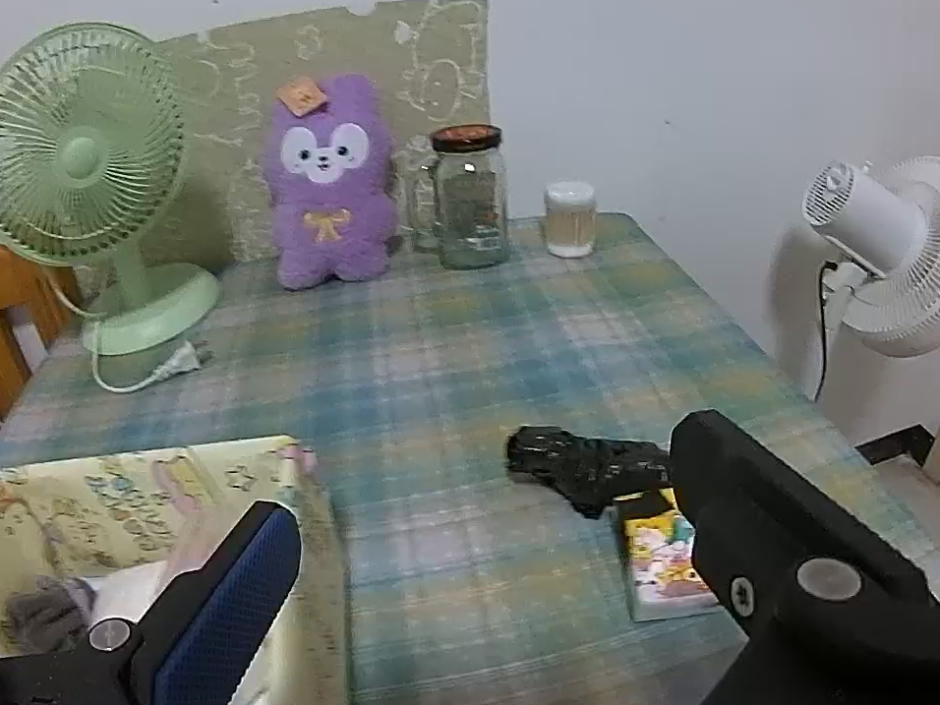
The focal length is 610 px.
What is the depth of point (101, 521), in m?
0.253
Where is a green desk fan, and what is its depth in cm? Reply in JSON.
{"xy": [84, 183], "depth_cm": 38.0}
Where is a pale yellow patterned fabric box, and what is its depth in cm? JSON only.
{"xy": [148, 493], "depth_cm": 25.4}
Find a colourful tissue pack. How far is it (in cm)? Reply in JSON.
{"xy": [662, 558], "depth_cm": 29.8}
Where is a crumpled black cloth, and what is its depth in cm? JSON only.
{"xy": [588, 465], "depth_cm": 35.0}
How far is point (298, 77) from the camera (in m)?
0.585
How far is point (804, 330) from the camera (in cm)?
99.3
